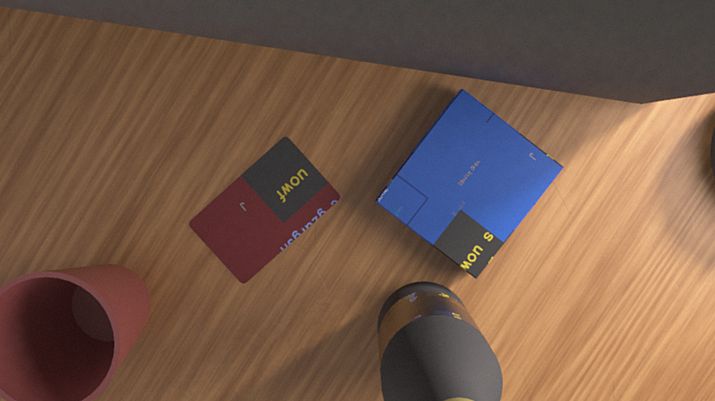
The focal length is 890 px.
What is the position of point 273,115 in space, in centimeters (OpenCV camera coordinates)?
(-5.4, -5.4, 56.7)

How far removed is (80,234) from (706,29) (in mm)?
418

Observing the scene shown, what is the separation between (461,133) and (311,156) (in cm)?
9.8

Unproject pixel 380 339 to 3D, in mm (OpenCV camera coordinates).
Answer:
(13, 79, 506)

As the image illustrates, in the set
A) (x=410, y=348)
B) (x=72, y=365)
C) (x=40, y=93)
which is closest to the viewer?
(x=410, y=348)

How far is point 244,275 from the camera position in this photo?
572 mm

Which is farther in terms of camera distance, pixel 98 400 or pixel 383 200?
pixel 98 400

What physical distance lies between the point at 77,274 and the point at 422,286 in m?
0.21

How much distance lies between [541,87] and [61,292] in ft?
1.07

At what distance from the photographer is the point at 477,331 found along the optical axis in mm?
452

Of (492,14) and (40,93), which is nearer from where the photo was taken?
(492,14)

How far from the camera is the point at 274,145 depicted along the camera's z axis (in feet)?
1.86

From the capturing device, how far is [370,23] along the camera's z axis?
384mm

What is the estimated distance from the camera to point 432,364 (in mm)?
405

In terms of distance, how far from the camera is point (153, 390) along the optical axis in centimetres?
57.8

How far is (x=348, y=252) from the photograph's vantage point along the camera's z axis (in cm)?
57.2

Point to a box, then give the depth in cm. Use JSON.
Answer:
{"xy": [468, 183], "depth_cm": 54.1}

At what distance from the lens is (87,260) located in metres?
0.57

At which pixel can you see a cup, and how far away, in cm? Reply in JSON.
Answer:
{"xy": [61, 335], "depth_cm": 54.8}

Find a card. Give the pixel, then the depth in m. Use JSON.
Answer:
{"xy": [264, 210], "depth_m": 0.570}
